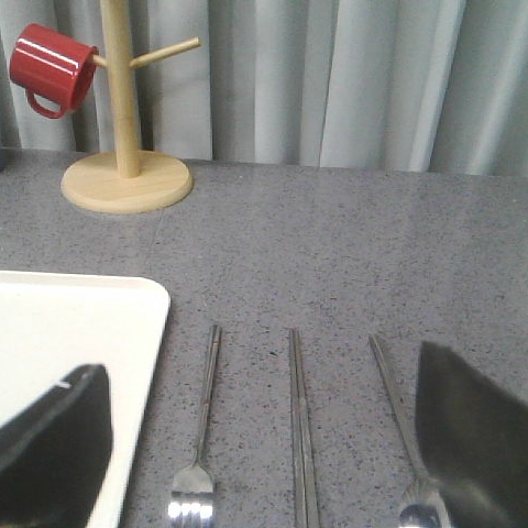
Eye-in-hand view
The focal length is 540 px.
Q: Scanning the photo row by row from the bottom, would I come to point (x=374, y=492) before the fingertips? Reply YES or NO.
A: YES.
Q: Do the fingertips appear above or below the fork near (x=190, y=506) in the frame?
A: Above.
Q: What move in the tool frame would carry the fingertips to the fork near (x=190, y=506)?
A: Left 4.3 cm; down 17.9 cm; forward 14.7 cm.
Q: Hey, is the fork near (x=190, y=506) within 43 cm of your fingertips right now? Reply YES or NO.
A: YES.
